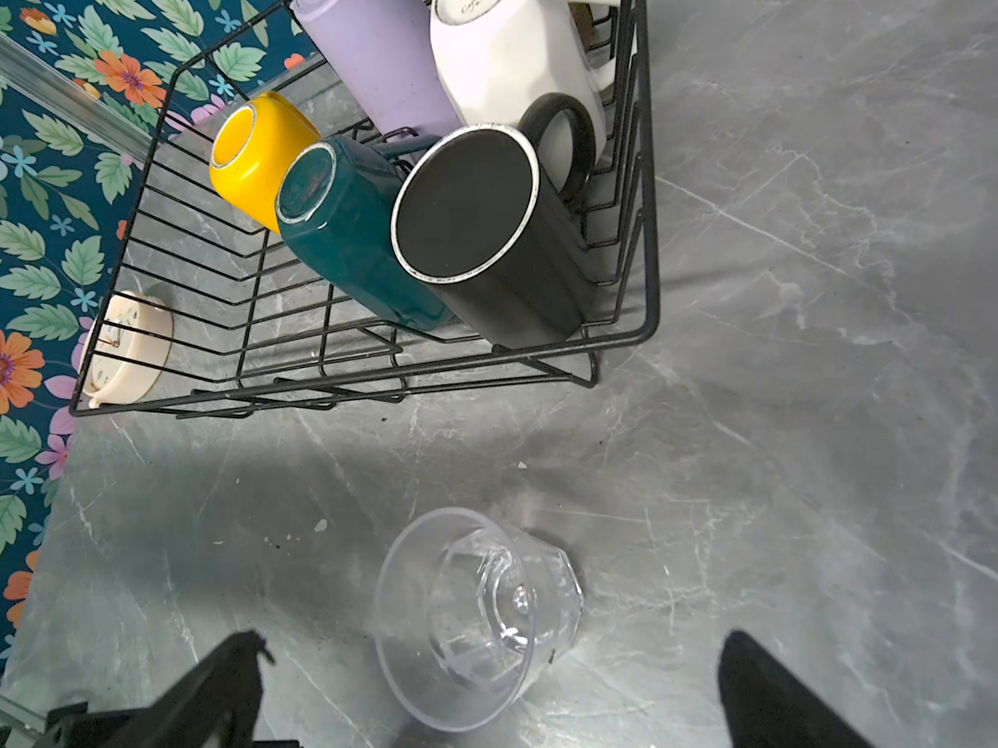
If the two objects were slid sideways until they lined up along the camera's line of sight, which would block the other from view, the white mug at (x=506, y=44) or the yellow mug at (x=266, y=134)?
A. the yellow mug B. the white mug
B
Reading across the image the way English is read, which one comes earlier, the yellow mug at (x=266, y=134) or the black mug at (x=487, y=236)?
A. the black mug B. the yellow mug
B
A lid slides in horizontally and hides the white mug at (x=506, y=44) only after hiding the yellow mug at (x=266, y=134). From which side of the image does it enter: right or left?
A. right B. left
B
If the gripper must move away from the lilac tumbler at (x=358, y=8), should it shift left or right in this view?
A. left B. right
B
